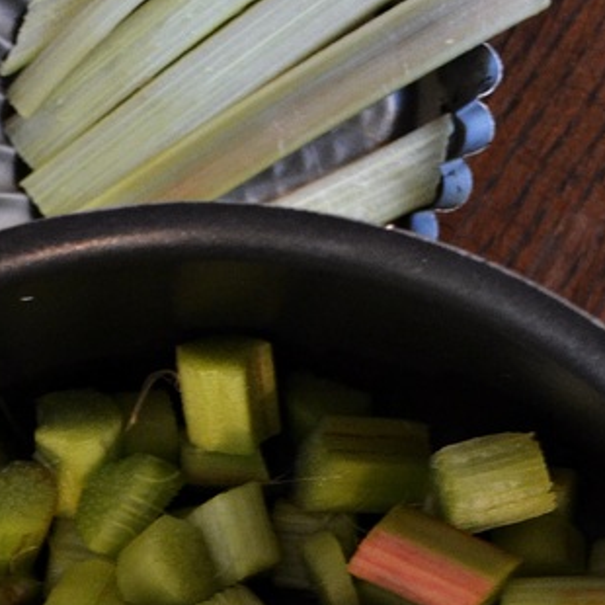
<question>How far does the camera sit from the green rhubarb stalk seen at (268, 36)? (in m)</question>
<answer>0.489</answer>
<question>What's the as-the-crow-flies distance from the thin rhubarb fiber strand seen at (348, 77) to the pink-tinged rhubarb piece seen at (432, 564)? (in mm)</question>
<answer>103</answer>
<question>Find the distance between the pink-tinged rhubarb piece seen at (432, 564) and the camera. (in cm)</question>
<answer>44.8</answer>
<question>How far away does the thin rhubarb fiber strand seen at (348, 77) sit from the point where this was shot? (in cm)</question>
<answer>49.0</answer>
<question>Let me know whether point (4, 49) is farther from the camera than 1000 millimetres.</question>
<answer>nope</answer>
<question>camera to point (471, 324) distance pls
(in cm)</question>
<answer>43.5</answer>
